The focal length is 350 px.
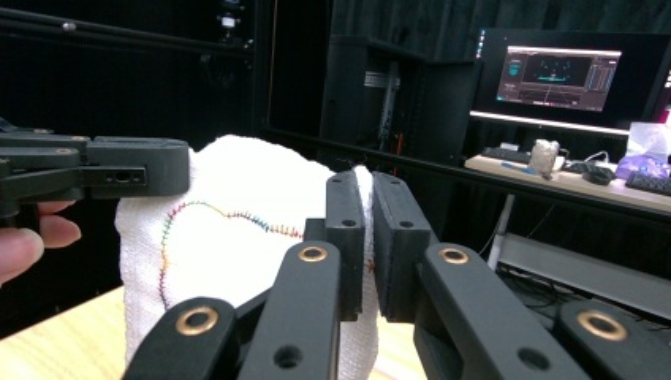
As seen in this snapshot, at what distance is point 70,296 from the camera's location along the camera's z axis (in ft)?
4.143

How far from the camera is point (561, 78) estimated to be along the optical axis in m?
1.322

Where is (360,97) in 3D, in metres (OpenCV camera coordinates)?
(0.111, -0.406, 1.517)

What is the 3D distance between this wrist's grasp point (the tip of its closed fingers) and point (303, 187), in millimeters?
44

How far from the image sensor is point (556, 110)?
1348mm

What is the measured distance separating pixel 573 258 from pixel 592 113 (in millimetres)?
593

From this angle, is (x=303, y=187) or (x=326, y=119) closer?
(x=303, y=187)

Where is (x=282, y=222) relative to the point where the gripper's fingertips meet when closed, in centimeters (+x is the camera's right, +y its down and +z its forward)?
(-3.0, 0.7, 2.8)

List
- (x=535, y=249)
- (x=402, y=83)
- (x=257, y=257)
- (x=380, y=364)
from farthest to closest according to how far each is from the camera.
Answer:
(x=402, y=83) → (x=535, y=249) → (x=380, y=364) → (x=257, y=257)

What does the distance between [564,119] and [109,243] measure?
1.830 metres

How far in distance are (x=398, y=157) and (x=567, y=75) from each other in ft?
2.525

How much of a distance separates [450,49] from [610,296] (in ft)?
4.569

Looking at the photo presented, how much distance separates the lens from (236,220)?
0.490 ft

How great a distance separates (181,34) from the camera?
3.910ft

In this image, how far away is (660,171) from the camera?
3.704 feet

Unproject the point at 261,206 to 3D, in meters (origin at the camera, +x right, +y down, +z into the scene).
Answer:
(-0.032, 0.007, 0.151)

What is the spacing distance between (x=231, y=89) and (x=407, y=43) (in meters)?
1.128

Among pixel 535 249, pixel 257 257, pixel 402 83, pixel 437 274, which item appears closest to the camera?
pixel 437 274

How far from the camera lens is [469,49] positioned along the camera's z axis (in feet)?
6.036

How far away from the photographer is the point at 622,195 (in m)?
0.966

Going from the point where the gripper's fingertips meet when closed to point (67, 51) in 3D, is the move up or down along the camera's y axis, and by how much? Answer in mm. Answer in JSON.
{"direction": "up", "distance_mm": 380}

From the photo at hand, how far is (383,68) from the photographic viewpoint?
1.912m

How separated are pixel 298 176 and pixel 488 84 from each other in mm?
1512

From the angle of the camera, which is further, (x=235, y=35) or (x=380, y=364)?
(x=235, y=35)

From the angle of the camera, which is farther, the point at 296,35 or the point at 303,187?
the point at 296,35

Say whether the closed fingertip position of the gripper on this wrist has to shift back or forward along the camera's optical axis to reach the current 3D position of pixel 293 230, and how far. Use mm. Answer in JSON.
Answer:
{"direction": "forward", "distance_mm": 22}

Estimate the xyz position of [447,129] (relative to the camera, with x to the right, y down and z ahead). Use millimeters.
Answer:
(523, -283, 1603)
